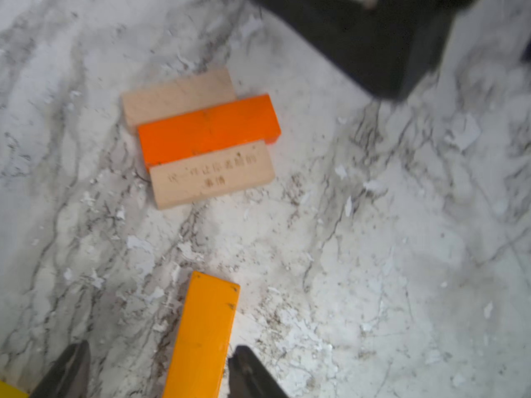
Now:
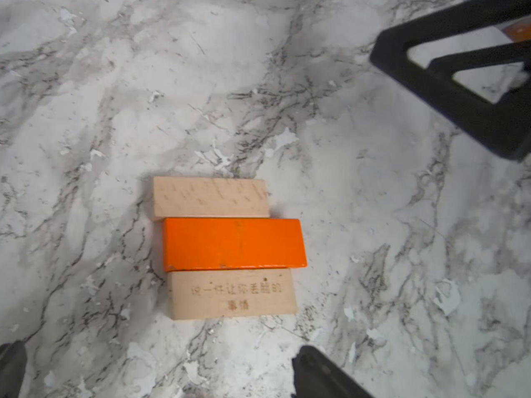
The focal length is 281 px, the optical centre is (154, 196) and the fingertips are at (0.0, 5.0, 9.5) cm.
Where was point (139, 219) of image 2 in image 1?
[120, 137]
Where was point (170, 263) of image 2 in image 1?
[147, 162]
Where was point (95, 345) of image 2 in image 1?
[100, 243]
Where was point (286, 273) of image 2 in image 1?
[259, 145]
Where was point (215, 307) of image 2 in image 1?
[192, 188]
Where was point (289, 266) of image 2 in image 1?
[261, 137]
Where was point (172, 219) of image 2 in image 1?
[143, 125]
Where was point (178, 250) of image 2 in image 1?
[152, 149]
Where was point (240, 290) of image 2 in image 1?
[214, 168]
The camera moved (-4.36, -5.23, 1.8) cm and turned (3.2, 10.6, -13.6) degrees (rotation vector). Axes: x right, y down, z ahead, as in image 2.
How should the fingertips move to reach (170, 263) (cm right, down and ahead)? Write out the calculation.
Match in image 1: (147, 162)
Lens distortion: small
Corrected for the turn = (147, 162) rotated by (-3.2, -10.6, 13.6) degrees = (101, 170)
Parallax in y = 170 − 263 = -93 px
Pixels from centre = 170 − 196 = -26 px
Depth = (focal length × move down − pixels from centre × move ahead) / parallax = (281 × (-5.23) − (-26) × 1.8) / (-93) = (-1469.63 − (-46.8)) / (-93) = -1422.83 / (-93) = 15.3 cm
Right of the camera ≈ 0.9 cm
Down from the camera ≈ 3.4 cm
Offset = (right, down, depth) − fingertips = (0.9, 3.4, 15.3) − (0.0, 5.0, 9.5) = (0.9, -1.6, 5.8) cm
If I closed now, would that point be between the fingertips? no
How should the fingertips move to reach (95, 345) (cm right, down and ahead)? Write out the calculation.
Match in image 1: (100, 243)
Lens distortion: small
Corrected for the turn = (100, 243) rotated by (-3.2, -10.6, 13.6) degrees = (31, 241)
Parallax in y = 241 − 345 = -104 px
Pixels from centre = 241 − 196 = 45 px
Depth = (focal length × move down − pixels from centre × move ahead) / parallax = (281 × (-5.23) − 45 × 1.8) / (-104) = (-1469.63 − 81) / (-104) = -1550.63 / (-104) = 14.9 cm
Right of the camera ≈ -3.1 cm
Down from the camera ≈ 7.4 cm
Offset = (right, down, depth) − fingertips = (-3.1, 7.4, 14.9) − (0.0, 5.0, 9.5) = (-3.1, 2.4, 5.4) cm
If I closed now, would that point be between the fingertips? no
